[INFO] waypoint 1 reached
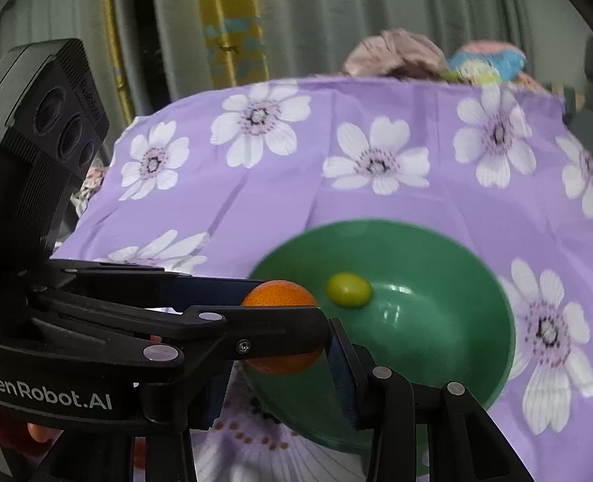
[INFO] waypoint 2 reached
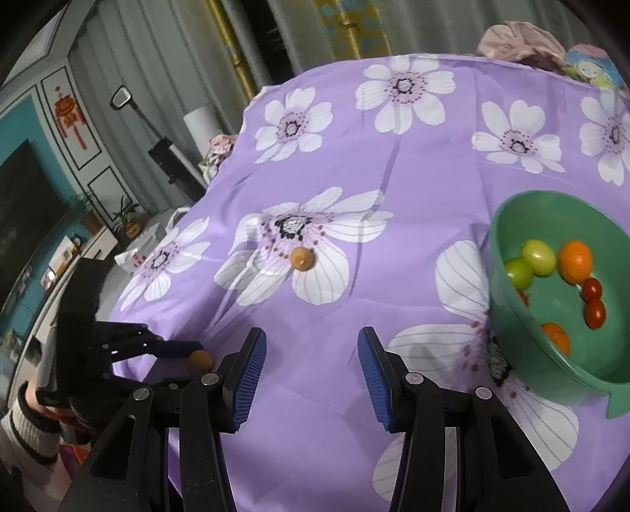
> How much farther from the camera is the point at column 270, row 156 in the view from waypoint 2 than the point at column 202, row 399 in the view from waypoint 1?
54.7cm
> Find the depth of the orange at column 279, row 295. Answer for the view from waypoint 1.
11.4cm
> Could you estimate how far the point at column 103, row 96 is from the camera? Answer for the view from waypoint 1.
87.1cm
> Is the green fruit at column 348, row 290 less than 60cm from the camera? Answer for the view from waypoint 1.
Yes
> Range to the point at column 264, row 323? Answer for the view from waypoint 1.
7.8cm
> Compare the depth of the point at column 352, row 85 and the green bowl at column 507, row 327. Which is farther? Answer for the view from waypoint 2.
The point at column 352, row 85
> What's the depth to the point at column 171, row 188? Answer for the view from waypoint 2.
171.0cm
